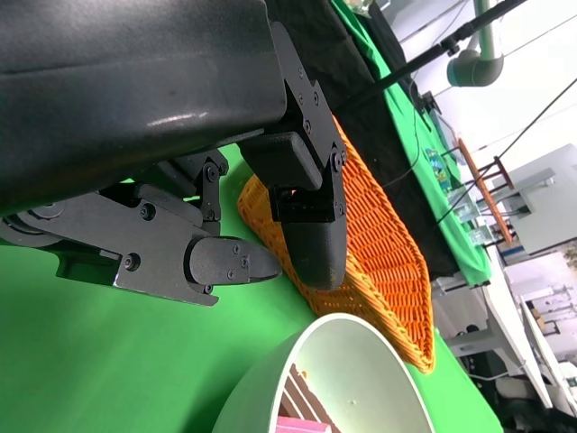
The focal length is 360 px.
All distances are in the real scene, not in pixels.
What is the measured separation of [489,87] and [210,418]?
1.884 meters

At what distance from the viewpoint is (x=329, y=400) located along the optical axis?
1.059ft

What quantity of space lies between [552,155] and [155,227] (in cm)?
166.7

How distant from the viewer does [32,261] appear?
0.194 metres

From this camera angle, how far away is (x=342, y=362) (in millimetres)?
317

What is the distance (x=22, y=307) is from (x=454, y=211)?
0.987m

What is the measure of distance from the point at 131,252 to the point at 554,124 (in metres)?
2.130

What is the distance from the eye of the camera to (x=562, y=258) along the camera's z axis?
529.3cm

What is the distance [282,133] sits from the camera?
0.110 meters

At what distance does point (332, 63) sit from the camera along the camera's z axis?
0.802 metres

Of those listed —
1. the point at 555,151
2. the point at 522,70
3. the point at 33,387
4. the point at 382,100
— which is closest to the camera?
the point at 33,387

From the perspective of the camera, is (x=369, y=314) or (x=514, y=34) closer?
(x=369, y=314)

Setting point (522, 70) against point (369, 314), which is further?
point (522, 70)

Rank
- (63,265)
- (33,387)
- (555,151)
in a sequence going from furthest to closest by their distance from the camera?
(555,151), (33,387), (63,265)

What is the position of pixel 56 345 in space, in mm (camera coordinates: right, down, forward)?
(-128, 69, 187)

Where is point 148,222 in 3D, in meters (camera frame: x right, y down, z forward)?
(-0.037, 0.001, 0.090)

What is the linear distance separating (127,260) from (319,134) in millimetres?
72

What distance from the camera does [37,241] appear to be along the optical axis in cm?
7.0

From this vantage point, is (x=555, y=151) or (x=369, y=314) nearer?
(x=369, y=314)

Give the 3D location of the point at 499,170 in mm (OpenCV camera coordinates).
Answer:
(659, -153, 1132)

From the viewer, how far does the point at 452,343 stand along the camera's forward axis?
1329 mm

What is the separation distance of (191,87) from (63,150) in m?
0.026

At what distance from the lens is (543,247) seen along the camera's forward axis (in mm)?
1200
